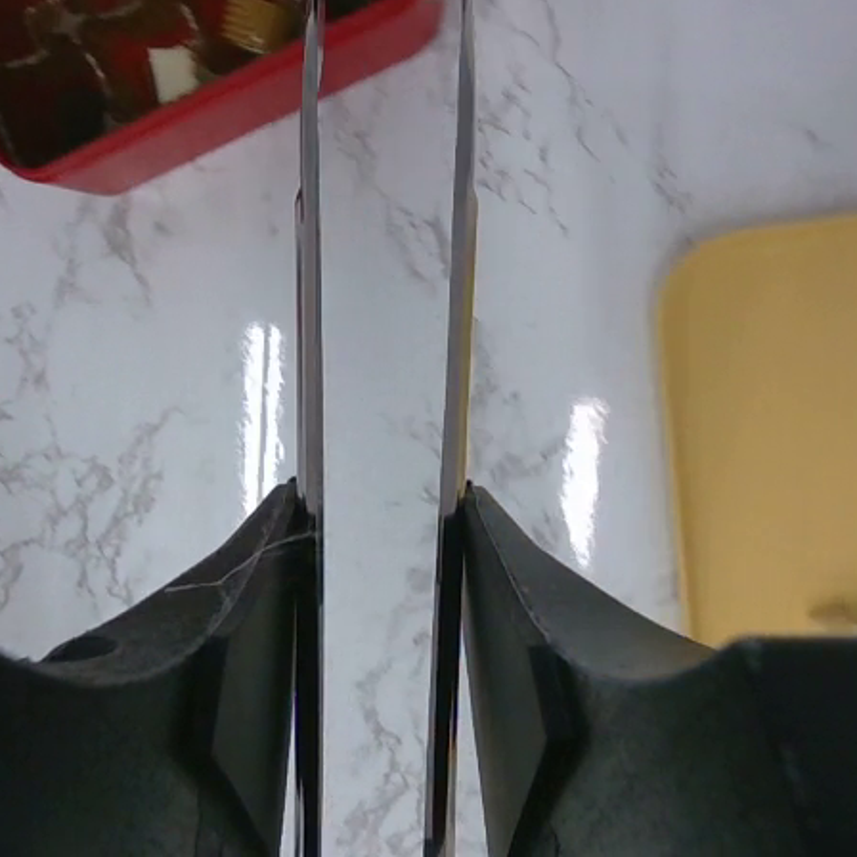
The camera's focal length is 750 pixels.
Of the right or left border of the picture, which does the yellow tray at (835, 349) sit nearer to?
right
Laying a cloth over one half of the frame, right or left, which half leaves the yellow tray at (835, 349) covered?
right
